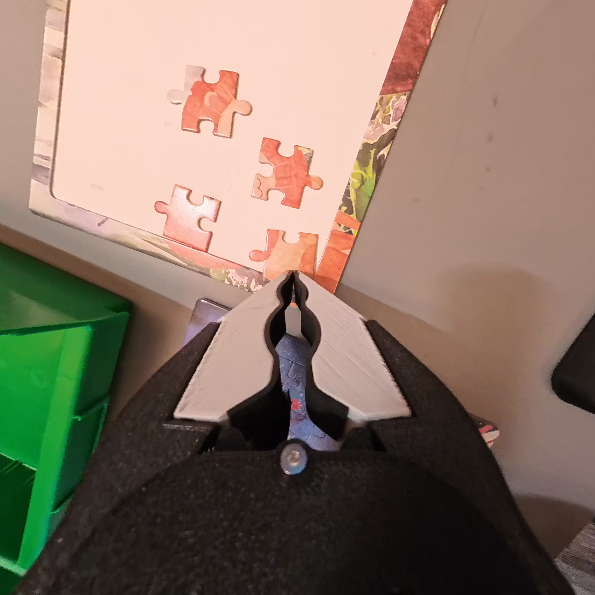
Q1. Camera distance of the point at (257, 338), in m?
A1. 0.087 m

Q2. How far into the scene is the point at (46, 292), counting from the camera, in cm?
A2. 14.0 cm

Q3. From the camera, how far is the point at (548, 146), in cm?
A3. 13.1 cm

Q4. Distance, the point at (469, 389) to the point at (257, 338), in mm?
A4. 152 mm

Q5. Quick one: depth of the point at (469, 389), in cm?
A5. 16.1 cm

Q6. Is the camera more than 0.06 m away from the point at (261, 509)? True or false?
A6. false

